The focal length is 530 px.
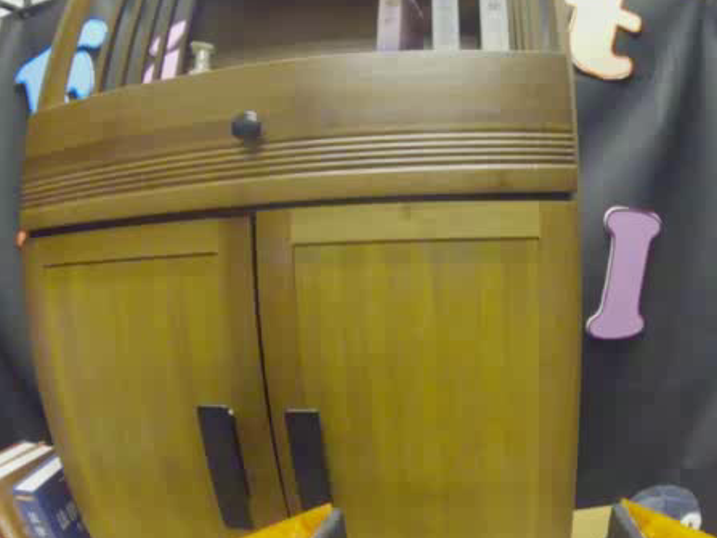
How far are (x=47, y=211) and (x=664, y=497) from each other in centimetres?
78.1

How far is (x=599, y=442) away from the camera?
946 millimetres

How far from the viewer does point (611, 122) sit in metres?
0.947

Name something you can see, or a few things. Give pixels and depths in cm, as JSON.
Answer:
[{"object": "cabinet", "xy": [315, 368], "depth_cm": 43.7}]

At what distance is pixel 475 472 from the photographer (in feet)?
1.385

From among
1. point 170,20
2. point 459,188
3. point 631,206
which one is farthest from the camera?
point 631,206

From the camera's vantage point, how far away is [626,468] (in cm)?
93.8

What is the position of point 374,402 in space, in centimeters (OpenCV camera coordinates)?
(1.1, 13.0, 43.1)

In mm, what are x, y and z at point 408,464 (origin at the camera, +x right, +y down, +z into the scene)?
(39, 200, 430)

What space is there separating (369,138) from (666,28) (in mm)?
1028

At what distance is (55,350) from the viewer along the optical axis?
18.60 inches

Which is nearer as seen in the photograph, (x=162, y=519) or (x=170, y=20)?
(x=162, y=519)

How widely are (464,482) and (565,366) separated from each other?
0.507 ft

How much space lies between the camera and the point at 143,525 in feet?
1.557

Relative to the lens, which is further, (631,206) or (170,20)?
(631,206)

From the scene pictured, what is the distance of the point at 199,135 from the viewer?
1.459ft

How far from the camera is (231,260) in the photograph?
1.460ft

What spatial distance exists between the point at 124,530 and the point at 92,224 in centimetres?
37.9
